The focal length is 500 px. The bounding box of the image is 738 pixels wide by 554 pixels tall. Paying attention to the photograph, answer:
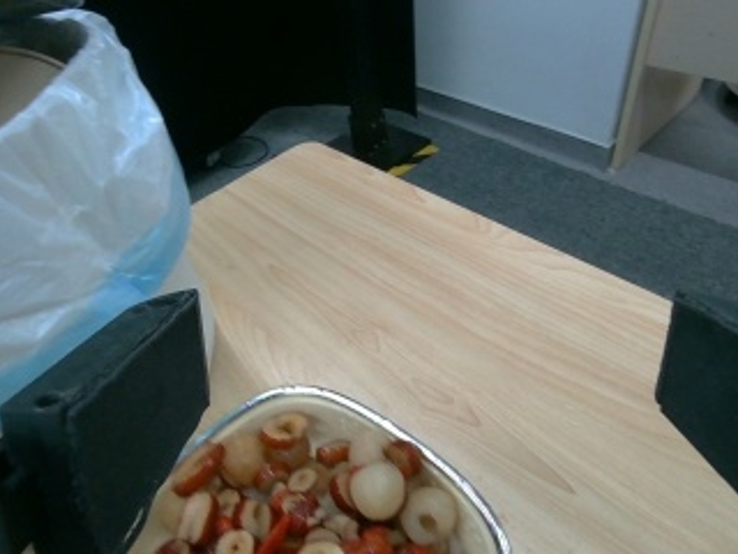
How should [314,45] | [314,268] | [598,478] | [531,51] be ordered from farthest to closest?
[314,45]
[531,51]
[314,268]
[598,478]

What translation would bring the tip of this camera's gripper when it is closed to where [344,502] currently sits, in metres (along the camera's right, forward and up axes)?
(-0.022, 0.078, -0.079)

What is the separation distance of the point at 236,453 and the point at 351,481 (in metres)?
0.057

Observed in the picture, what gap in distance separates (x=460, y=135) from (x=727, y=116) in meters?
0.891

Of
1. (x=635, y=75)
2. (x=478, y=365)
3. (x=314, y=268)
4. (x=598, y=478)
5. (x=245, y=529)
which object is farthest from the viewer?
(x=635, y=75)

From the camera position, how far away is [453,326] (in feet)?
1.350

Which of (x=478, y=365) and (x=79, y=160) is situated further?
(x=478, y=365)

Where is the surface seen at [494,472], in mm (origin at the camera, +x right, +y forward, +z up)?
(82, 322, -127)

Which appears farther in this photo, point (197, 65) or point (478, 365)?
point (197, 65)

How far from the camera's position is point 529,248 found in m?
0.464

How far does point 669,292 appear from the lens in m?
1.156

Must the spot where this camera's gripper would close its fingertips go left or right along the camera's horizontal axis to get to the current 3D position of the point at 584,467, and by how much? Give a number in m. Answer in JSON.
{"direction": "right", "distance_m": 0.125}

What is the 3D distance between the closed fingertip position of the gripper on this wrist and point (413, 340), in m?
0.299

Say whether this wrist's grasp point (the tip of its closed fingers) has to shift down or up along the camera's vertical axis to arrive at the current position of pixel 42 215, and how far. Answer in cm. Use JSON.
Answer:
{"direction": "up", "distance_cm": 3.3}

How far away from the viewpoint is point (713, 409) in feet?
0.253

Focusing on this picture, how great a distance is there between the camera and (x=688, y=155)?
4.947 feet

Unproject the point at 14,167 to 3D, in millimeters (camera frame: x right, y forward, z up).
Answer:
(-145, 210, 45)

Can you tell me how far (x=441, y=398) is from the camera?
0.366m

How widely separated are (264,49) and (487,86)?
753 millimetres

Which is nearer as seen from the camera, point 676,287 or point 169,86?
point 676,287

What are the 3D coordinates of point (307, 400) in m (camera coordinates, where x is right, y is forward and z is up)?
(-0.028, 0.232, -0.057)

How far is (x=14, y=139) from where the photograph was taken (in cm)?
21.0

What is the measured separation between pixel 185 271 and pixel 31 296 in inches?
6.48

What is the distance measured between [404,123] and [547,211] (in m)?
0.699

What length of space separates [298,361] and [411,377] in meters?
0.093

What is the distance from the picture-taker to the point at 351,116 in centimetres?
166.9

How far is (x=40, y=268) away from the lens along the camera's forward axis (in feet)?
0.729
